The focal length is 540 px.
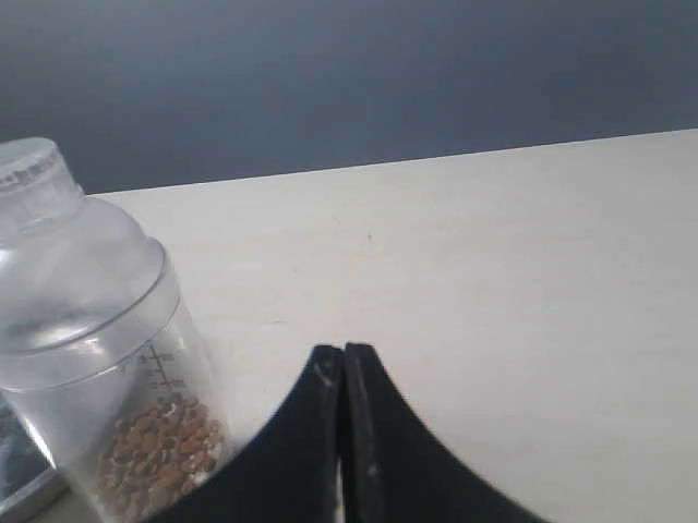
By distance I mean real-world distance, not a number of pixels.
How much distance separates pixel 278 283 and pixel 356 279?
2.45 inches

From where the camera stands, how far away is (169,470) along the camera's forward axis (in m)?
0.264

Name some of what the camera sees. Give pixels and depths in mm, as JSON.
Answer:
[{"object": "bottle", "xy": [93, 349], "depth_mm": 202}, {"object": "dish", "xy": [20, 479], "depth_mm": 337}]

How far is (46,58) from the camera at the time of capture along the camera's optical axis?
695 mm

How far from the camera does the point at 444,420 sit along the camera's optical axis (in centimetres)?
30.8

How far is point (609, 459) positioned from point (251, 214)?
353mm

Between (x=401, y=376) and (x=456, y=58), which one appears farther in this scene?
(x=456, y=58)

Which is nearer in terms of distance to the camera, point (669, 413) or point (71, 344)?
point (71, 344)

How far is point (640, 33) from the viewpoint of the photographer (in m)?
0.595

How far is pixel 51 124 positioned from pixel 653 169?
0.774m

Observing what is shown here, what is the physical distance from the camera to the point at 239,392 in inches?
13.81

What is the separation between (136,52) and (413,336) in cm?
53.5

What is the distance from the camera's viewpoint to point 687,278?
0.349 metres

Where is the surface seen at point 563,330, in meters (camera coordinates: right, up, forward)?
(0.133, -0.056, 0.334)

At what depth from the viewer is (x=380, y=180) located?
525 mm

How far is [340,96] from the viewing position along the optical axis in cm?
69.9

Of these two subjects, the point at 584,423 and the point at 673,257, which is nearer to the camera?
the point at 584,423

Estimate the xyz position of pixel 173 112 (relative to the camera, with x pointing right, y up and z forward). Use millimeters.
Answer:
(-241, 176, 749)
